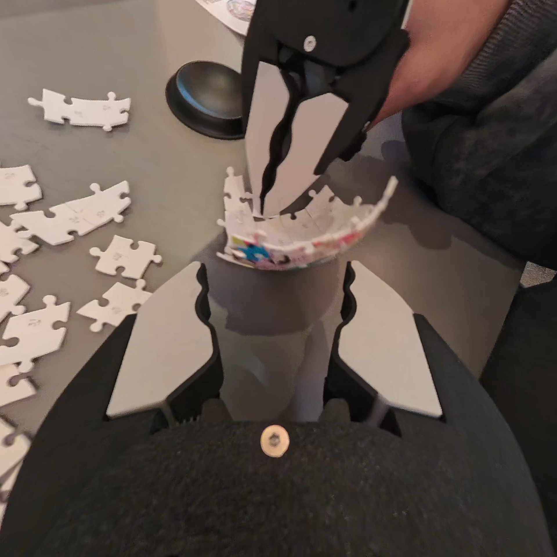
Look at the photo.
The black dish at x=208, y=93 is at a depth of 210 millimetres.
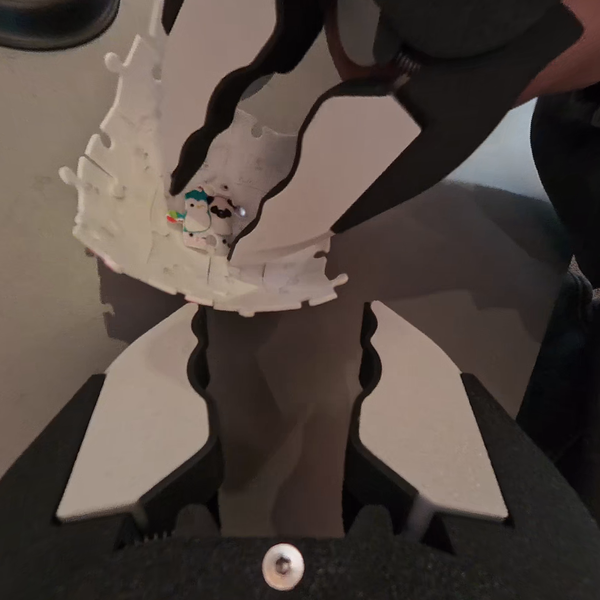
The curved white puzzle shell at x=146, y=231 is at a depth of 134 millimetres.
